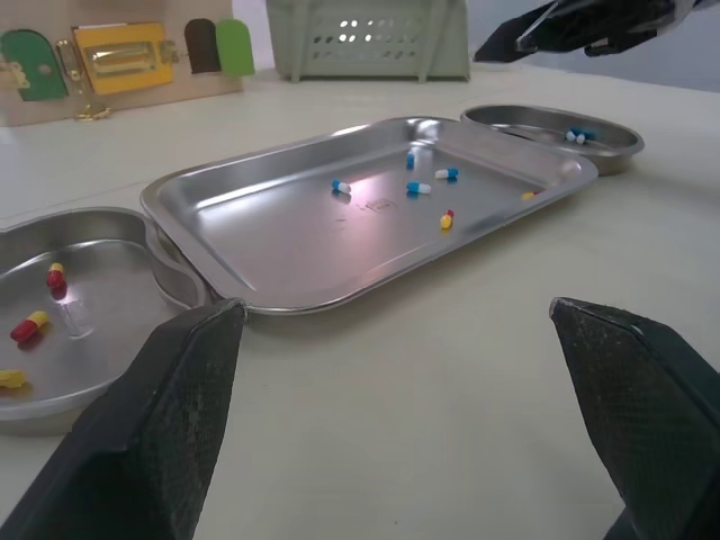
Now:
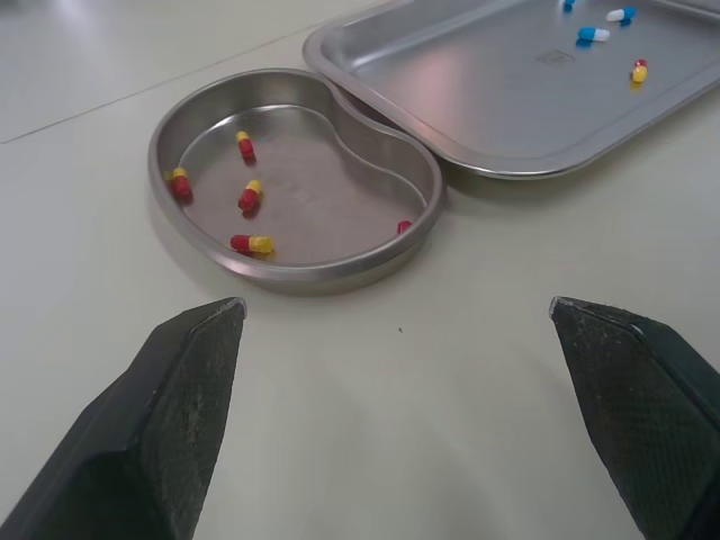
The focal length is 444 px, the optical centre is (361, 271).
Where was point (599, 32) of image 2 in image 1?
[422, 186]
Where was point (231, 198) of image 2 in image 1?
[17, 330]
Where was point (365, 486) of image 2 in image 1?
out of view
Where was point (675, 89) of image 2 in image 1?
[450, 235]
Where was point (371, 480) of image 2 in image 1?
out of view
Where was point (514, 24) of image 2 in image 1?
[358, 177]
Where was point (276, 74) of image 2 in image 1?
[106, 213]
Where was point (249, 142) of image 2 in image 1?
[59, 273]
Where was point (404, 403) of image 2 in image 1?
out of view
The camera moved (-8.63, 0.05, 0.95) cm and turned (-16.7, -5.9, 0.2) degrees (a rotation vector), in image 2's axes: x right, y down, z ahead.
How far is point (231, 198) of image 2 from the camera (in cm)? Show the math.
Match in image 1: (17, 330)
Lens distortion: small
Corrected for the turn = (17, 330) rotated by (16.7, 5.9, -0.2) degrees = (84, 201)
Parallax in x = 84 - 231 = -147 px
Pixels from centre = 84 - 361 = -277 px
Depth = (focal length * move right - pixels from centre * move ahead) / parallax = (444 * (-8.63) - (-277) * 0.95) / (-147) = (-3831.72 - (-263.15)) / (-147) = -3568.57 / (-147) = 24.3 cm
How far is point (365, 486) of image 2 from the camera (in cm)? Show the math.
Match in image 1: out of view, so can't triangulate
Depth by eye ~ 13.8 cm
